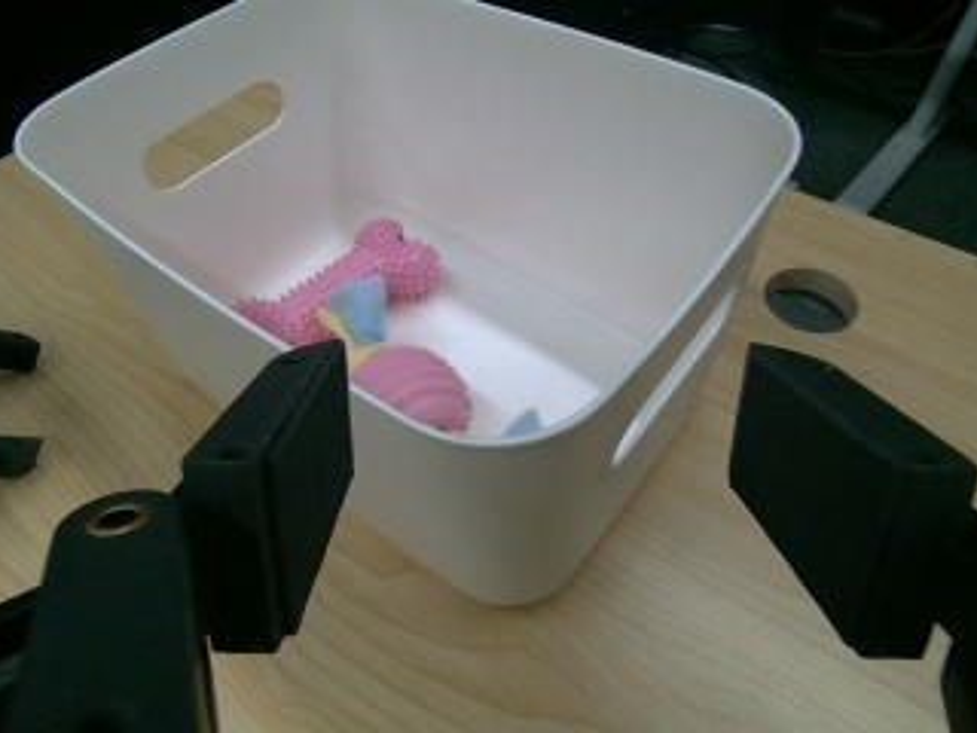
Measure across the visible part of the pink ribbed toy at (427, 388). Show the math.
Physical span ≈ 5.3 cm
Edges: (371, 355), (470, 414)
Span in pixels = √((470 - 371)² + (414 - 355)²) = 115 px
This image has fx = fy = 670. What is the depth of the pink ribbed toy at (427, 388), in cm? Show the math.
Distance from the camera = focal length · physical span / span in pixels = 670 · 5.3 / 115 = 30.9 cm
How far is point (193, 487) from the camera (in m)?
0.068
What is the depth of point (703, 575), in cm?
27.8
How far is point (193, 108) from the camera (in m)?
0.311
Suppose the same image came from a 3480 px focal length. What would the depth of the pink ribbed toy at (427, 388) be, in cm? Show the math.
Distance from the camera = focal length · physical span / span in pixels = 3480 · 5.3 / 115 = 160.4 cm
